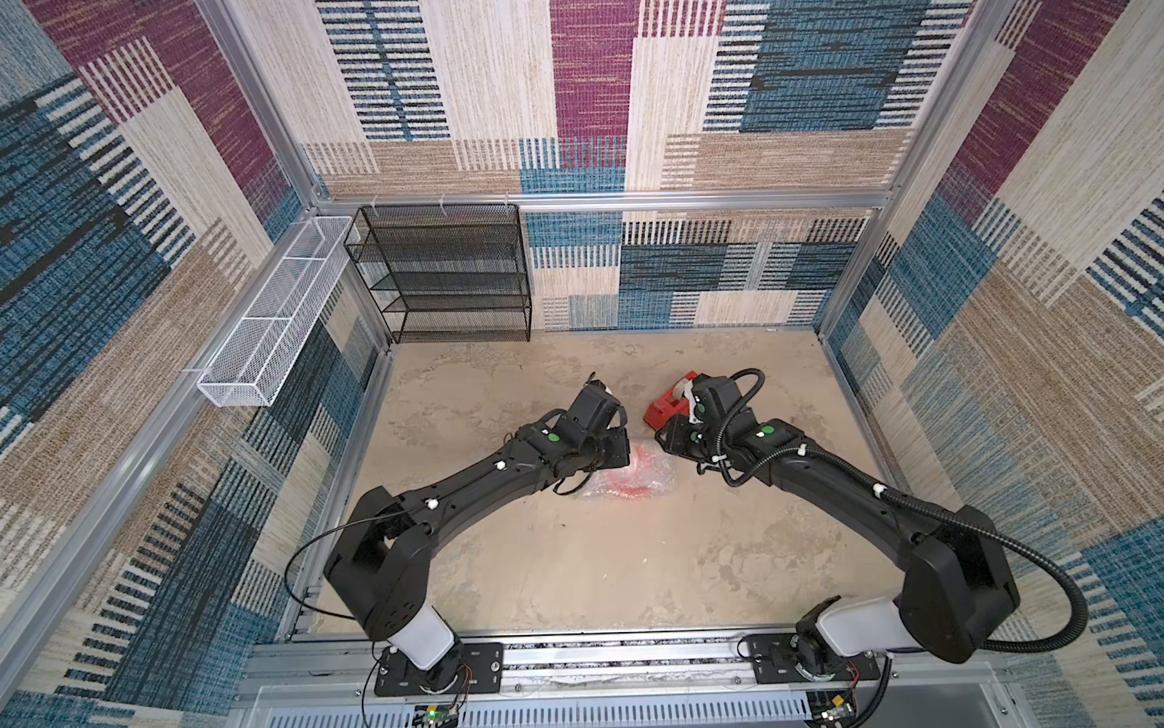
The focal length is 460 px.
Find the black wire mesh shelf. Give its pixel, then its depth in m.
(442, 273), 1.118 m
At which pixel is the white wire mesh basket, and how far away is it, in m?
(255, 361), 0.721 m
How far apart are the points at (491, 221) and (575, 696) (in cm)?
91.4
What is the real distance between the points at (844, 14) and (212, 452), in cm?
119.7
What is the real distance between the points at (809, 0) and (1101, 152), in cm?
44.8
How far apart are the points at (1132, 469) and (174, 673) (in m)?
1.265
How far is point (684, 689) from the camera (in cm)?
73.5
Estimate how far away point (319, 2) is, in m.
0.703
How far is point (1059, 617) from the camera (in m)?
0.662
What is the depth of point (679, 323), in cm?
126.4
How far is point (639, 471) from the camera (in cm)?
91.9
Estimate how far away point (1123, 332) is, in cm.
56.2
